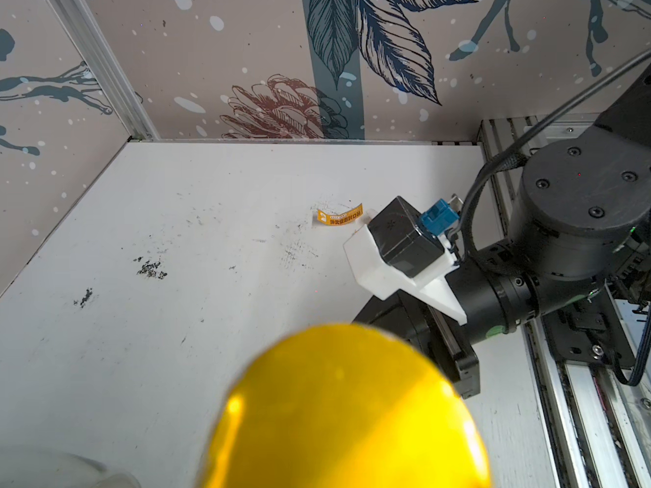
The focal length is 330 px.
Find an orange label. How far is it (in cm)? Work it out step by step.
Position in the image: (329, 219)
Edge pixels: (317, 218), (362, 213)
Span in pixels = sqrt((362 - 317)^2 + (218 - 213)^2) = 45 px
True span: about 6.7 cm
Depth = focal length * true span / span in pixels = 330 * 6.7 / 45 = 49.1 cm
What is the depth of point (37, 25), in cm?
55.3
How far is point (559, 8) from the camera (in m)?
0.462
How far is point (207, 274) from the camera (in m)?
0.469
